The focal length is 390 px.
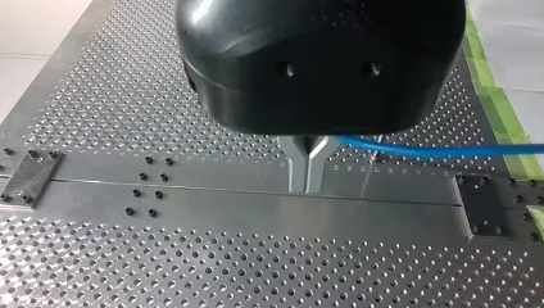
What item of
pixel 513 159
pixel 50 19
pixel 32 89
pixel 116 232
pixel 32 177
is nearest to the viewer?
pixel 116 232

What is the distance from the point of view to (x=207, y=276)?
1.517 ft

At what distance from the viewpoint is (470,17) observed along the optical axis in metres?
0.861

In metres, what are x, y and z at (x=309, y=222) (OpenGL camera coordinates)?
(0.044, -0.075, -0.514)

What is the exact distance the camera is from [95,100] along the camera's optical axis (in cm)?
66.3

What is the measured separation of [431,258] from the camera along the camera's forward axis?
484 mm

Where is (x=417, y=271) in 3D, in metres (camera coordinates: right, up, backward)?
(0.171, -0.127, -0.473)

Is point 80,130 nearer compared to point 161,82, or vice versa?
point 80,130

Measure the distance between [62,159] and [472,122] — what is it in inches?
25.36

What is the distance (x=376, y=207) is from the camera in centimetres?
53.2

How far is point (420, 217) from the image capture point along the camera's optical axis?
0.522 m

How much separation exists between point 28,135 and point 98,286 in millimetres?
301

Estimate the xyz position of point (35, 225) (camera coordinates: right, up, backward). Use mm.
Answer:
(-311, -76, -504)

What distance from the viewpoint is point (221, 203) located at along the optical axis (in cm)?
53.1

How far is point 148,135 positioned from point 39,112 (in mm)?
193

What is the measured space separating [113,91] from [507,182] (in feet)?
2.110

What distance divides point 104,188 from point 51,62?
34.2 cm

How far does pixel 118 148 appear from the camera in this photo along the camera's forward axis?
0.594 m

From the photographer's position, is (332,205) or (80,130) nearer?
(332,205)

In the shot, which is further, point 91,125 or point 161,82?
point 161,82

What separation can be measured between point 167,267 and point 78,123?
1.006 ft

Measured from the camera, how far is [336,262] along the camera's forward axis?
47.8 centimetres

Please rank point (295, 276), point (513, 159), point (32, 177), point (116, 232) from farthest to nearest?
point (513, 159), point (32, 177), point (116, 232), point (295, 276)
